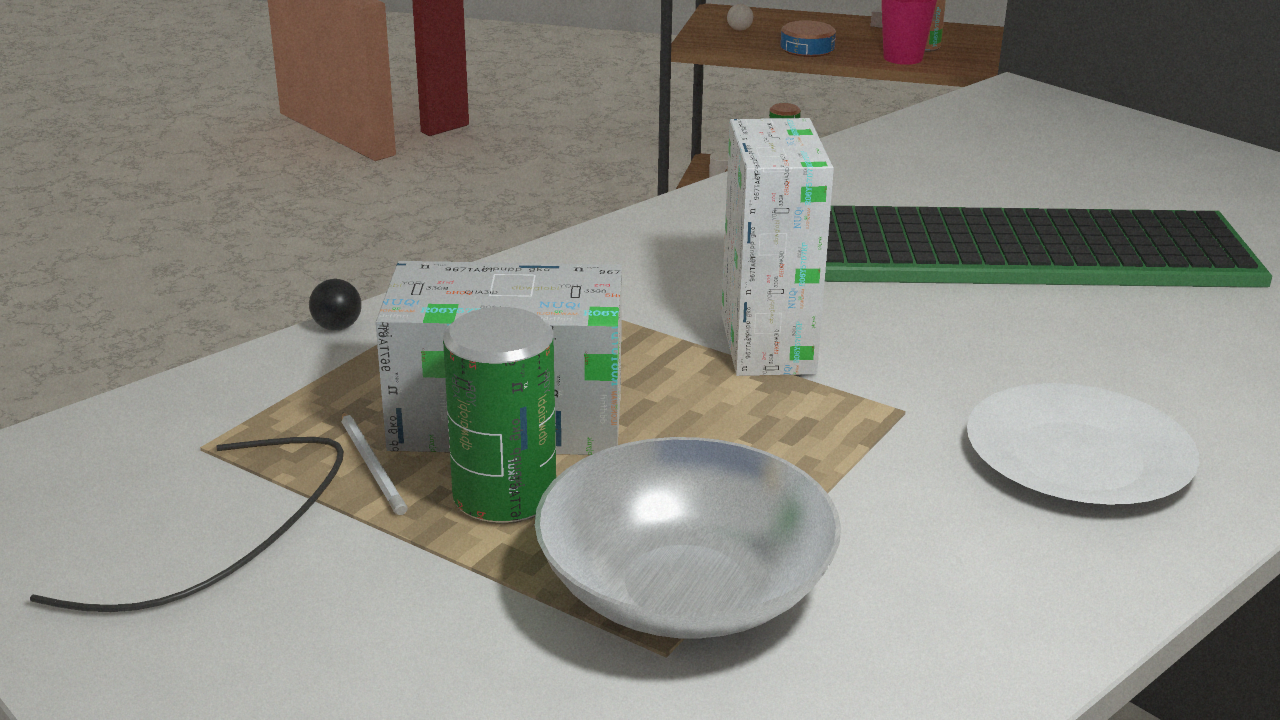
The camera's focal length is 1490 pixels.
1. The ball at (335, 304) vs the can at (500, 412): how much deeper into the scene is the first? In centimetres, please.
about 24.3 cm
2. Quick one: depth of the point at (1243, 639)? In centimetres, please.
about 172.8 cm
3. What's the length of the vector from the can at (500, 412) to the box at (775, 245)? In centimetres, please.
about 26.2 cm
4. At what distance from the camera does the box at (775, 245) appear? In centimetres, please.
about 104.2 cm
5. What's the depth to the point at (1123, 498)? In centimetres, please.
about 94.0 cm
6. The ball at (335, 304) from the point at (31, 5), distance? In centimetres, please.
about 385.6 cm
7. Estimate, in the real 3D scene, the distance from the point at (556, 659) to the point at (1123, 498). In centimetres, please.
about 37.8 cm
